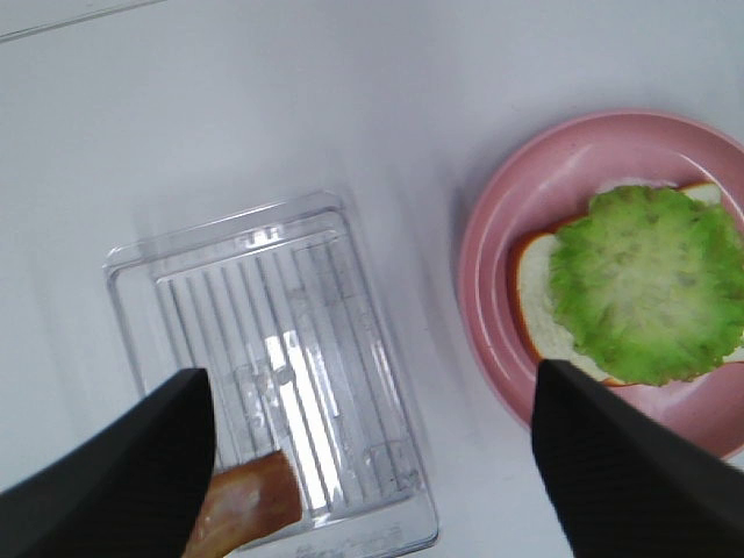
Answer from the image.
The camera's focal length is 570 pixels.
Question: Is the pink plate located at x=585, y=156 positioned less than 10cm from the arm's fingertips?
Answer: No.

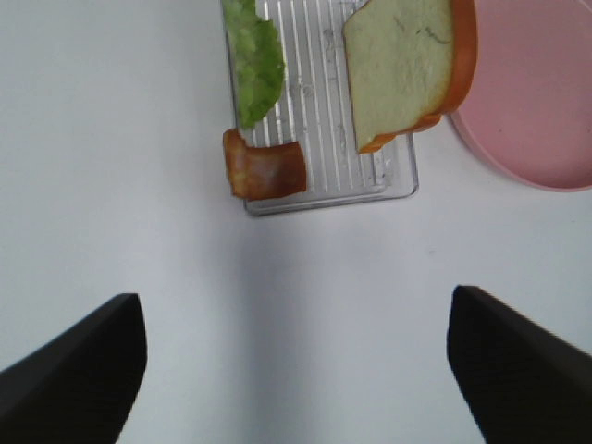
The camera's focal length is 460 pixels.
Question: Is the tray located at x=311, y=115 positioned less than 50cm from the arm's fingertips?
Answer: Yes.

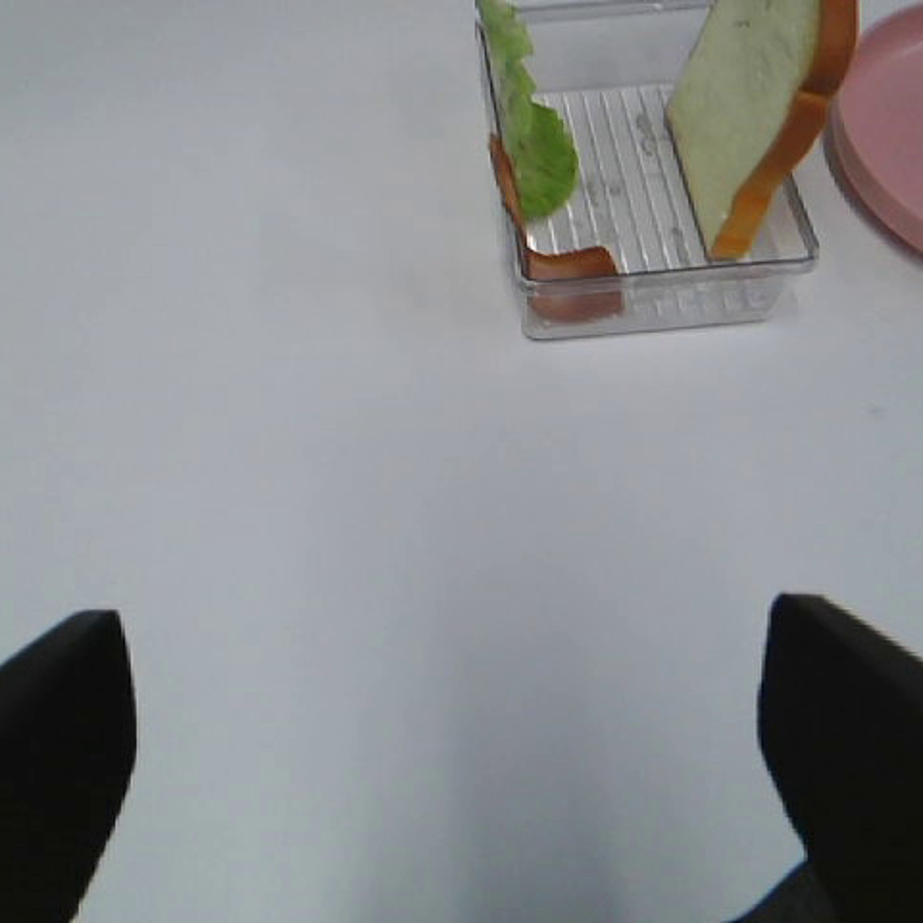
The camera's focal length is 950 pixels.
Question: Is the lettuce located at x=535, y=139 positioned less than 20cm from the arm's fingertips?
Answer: No.

